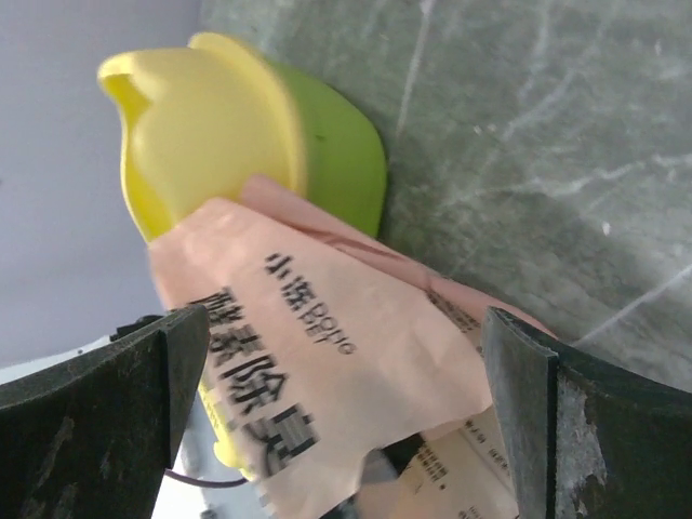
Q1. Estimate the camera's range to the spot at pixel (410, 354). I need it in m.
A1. Depth: 0.200 m.

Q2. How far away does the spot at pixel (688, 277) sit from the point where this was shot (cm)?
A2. 18.0 cm or so.

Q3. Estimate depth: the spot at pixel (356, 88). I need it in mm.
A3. It's roughly 364 mm from the lens.

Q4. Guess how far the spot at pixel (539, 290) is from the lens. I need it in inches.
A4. Looks like 9.5 in.

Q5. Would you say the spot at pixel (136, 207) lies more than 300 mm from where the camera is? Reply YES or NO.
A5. YES

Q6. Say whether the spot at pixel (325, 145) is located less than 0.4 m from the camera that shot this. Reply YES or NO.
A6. YES

